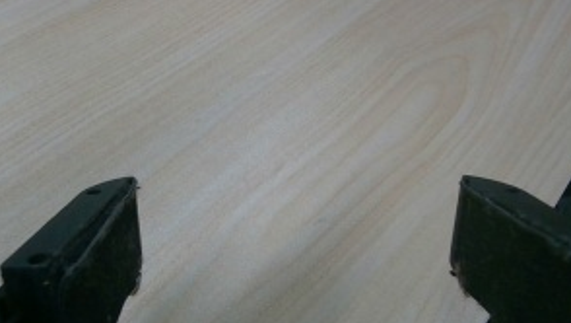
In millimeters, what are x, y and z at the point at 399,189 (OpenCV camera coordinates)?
(40, 10, 152)

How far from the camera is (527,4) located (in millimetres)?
224

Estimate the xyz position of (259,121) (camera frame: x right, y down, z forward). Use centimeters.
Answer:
(-1.0, -1.5, 15.5)

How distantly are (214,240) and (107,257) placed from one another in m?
0.055

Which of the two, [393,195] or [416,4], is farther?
[416,4]

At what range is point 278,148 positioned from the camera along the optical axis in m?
0.151

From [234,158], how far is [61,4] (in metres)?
0.102

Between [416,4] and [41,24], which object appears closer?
[41,24]

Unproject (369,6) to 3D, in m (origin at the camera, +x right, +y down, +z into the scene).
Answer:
(0.039, -0.073, 0.201)

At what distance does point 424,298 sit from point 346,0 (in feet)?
0.450

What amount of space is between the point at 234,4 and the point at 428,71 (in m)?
0.089

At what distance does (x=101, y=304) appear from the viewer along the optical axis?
73mm

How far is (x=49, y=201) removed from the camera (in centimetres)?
12.5

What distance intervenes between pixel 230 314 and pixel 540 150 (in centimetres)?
13.8

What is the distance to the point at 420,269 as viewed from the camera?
0.137 m

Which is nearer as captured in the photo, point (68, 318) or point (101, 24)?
point (68, 318)

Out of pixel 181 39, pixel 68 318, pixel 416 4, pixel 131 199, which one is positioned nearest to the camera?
pixel 68 318

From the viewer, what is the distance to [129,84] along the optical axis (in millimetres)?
154

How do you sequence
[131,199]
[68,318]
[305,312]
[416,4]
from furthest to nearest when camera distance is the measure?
[416,4] > [305,312] > [131,199] > [68,318]

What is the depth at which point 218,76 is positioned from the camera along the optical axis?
163 mm

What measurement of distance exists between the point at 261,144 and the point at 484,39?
12.5cm

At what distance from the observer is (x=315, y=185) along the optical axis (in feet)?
0.480

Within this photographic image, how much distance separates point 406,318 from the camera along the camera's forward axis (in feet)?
0.421
